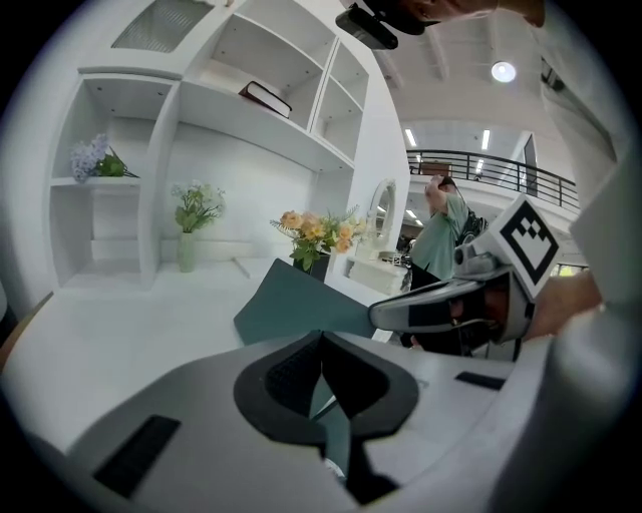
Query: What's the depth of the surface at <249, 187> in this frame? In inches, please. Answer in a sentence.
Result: Relative to the camera, the surface at <249, 187> sits at a depth of 22.8 in.
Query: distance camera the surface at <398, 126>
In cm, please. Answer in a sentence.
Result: The estimated depth of the surface at <398, 126> from the camera is 139.3 cm.
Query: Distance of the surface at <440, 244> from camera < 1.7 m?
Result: yes
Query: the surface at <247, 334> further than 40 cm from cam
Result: no
